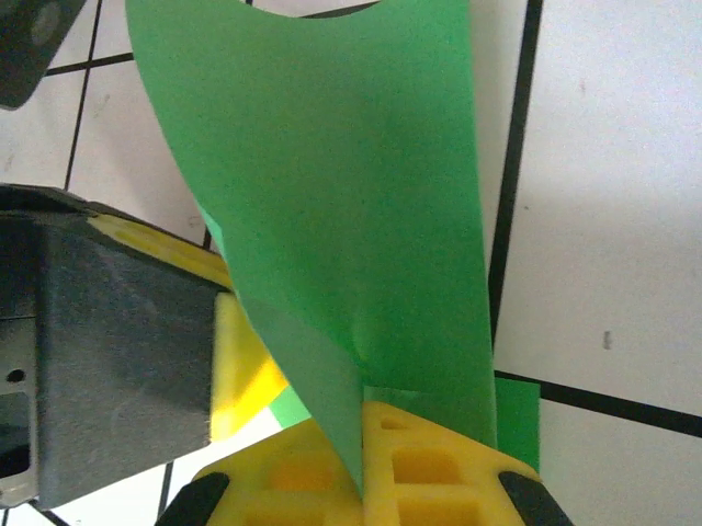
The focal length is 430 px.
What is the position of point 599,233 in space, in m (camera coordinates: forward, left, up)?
(0.095, -0.055, 0.007)

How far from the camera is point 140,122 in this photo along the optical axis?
0.592 ft

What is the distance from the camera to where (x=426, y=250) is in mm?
113

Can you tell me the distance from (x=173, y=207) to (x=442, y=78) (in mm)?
108

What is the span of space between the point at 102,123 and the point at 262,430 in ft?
0.512

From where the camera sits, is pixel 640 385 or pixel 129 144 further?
pixel 129 144

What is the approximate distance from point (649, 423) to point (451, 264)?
0.053 metres

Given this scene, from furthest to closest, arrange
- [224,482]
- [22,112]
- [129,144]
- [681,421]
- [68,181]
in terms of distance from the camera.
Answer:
[22,112] → [68,181] → [129,144] → [681,421] → [224,482]

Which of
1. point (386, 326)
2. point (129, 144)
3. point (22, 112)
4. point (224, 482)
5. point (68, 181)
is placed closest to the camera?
point (224, 482)

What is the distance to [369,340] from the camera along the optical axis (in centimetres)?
11.2

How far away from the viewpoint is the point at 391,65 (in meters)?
0.123

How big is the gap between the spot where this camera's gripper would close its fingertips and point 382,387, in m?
0.017

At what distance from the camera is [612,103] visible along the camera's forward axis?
96 millimetres

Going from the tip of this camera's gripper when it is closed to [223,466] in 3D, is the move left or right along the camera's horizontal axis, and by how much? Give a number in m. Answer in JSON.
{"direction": "left", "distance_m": 0.022}

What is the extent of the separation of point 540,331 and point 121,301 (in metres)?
0.089

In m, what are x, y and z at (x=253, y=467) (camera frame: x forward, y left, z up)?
(0.066, 0.015, -0.031)

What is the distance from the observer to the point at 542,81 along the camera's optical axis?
0.341 ft

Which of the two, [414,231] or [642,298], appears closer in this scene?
[642,298]

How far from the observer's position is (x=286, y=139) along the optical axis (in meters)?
0.126

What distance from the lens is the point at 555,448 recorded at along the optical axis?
0.094m

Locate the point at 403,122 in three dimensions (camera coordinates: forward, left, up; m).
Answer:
(0.120, -0.015, 0.040)

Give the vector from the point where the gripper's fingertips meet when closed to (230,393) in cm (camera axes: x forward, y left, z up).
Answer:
(0.1, 2.8, 0.7)

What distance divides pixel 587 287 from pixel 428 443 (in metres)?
0.052

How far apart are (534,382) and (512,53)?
8.1cm

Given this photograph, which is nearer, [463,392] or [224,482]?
[224,482]

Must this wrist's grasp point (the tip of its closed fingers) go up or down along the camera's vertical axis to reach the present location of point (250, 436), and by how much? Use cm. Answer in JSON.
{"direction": "down", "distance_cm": 1.9}

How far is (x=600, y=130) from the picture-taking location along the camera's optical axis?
0.317 ft
